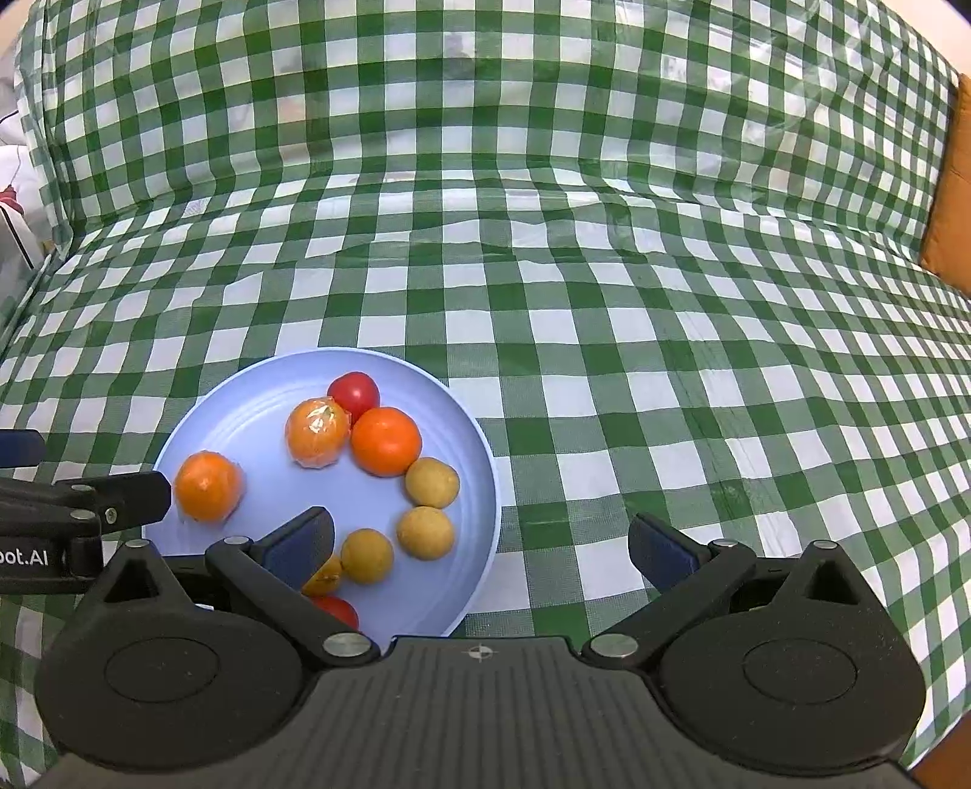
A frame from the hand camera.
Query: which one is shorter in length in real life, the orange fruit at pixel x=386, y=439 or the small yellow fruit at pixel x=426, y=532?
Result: the small yellow fruit
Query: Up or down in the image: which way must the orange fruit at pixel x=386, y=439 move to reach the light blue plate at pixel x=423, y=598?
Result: down
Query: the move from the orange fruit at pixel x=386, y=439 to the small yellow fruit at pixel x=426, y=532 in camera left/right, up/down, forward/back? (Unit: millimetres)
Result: 23 millimetres to the right / 43 millimetres down / 22 millimetres back
